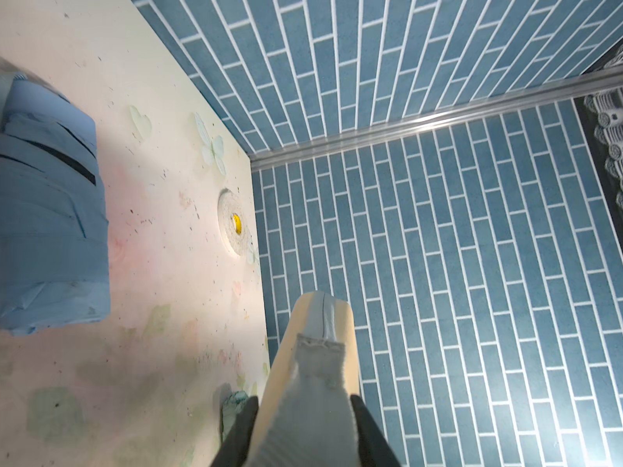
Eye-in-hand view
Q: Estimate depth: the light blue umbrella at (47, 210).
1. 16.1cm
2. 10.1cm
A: 1
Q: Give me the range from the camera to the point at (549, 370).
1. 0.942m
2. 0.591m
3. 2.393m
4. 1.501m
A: 2
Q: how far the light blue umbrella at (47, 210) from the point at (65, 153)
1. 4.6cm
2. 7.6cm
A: 1
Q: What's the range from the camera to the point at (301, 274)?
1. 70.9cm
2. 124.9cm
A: 1
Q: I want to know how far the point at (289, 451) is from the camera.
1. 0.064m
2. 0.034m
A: 1
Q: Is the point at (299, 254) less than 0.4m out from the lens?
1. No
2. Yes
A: 1
